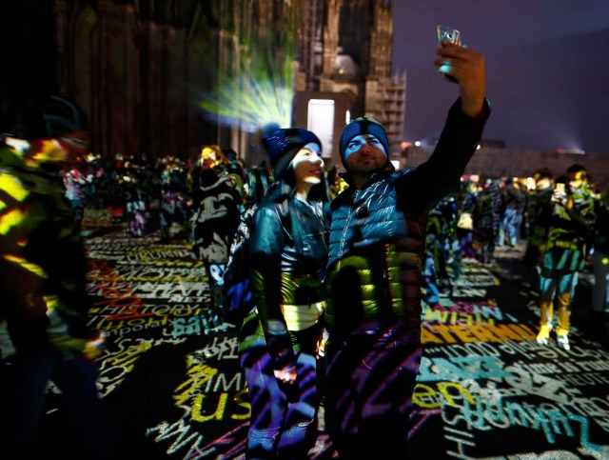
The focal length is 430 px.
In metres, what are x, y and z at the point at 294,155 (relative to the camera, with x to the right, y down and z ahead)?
(-0.05, -0.40, 2.33)

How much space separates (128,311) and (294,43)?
4981 centimetres

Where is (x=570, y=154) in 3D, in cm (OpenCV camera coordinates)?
(2533, -716, 4094)

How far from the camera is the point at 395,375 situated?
6.36 feet

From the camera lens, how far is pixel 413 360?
1.98 m

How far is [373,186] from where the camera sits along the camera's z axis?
2100 mm

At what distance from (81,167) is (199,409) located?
130 inches

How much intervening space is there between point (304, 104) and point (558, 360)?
1642 centimetres

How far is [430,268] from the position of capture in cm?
669

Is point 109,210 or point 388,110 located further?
point 388,110

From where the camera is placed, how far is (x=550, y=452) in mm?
3045

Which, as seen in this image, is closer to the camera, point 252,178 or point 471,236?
point 252,178

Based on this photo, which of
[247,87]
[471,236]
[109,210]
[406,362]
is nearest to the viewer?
[406,362]

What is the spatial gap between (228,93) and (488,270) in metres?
27.4

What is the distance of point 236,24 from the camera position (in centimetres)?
3372

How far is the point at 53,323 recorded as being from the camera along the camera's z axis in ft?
7.00

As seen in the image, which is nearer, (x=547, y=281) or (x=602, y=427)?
(x=602, y=427)

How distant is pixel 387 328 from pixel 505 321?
199 inches

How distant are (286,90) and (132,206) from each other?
38.0 metres

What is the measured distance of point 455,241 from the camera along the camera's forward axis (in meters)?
8.86

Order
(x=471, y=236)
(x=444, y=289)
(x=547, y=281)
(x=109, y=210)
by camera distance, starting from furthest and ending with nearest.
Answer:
(x=109, y=210)
(x=471, y=236)
(x=444, y=289)
(x=547, y=281)

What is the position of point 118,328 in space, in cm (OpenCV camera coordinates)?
(-224, 118, 518)

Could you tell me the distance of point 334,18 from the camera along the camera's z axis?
204 feet
